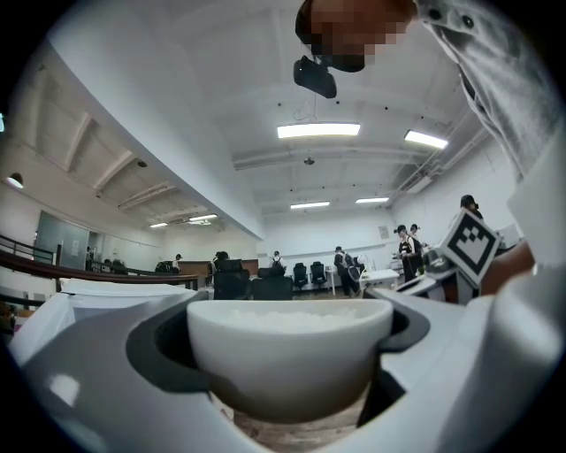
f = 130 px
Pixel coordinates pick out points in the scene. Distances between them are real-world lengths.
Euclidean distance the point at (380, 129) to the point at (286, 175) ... 2.65 m.
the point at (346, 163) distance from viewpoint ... 3.21 m.
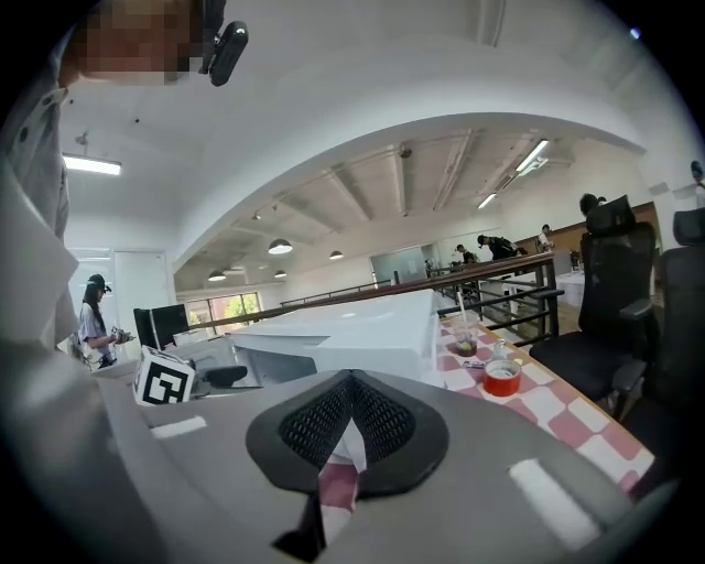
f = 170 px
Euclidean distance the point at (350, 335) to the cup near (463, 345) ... 0.50 m.
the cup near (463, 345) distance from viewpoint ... 0.47 m.
